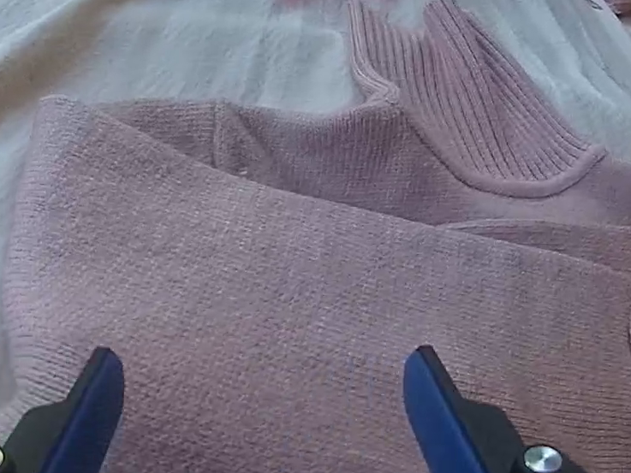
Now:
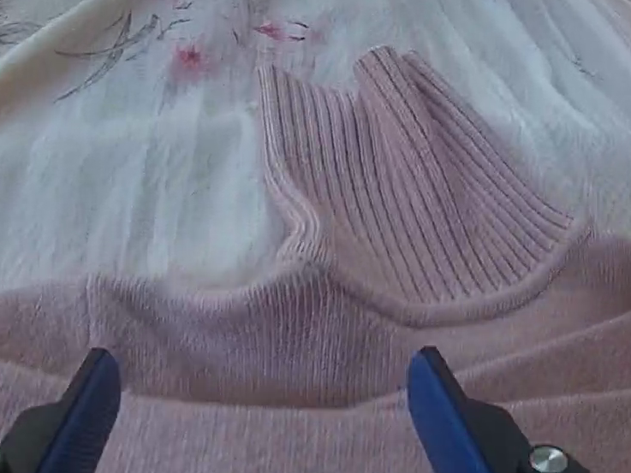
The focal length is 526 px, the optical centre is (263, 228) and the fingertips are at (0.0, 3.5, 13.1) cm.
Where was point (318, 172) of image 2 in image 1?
[393, 74]
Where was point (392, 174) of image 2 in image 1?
[449, 87]
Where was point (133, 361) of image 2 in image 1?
[246, 161]
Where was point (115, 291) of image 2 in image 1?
[236, 111]
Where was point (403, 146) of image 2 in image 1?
[460, 68]
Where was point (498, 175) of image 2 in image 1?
[532, 106]
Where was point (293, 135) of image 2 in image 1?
[375, 46]
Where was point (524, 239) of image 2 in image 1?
[550, 153]
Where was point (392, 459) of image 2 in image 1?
[448, 262]
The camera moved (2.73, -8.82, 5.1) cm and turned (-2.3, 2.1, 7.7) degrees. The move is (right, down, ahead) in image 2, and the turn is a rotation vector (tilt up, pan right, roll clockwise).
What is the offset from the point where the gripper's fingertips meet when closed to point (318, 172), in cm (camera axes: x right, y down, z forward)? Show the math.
Same point in image 1: (393, 74)
Lens distortion: too large to triangulate
Depth ≈ 25.3 cm
Right of the camera = (x - centre x) * depth / focal length = (318 - 263) * 25.3 / 526 = 2.6 cm
Down from the camera = (y - centre y) * depth / focal length = (172 - 228) * 25.3 / 526 = -2.7 cm
Offset = (right, down, depth) - fingertips = (2.6, -2.7, 25.3) - (0.0, 3.5, 13.1) = (2.6, -6.2, 12.2) cm
Between the fingers? no
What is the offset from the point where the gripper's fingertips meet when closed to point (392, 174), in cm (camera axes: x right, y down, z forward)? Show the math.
Same point in image 1: (449, 87)
Lens distortion: too large to triangulate
Depth ≈ 26.0 cm
Right of the camera = (x - centre x) * depth / focal length = (392 - 263) * 26.0 / 526 = 6.4 cm
Down from the camera = (y - centre y) * depth / focal length = (174 - 228) * 26.0 / 526 = -2.7 cm
Offset = (right, down, depth) - fingertips = (6.4, -2.7, 26.0) - (0.0, 3.5, 13.1) = (6.4, -6.2, 12.9) cm
Between the fingers? no
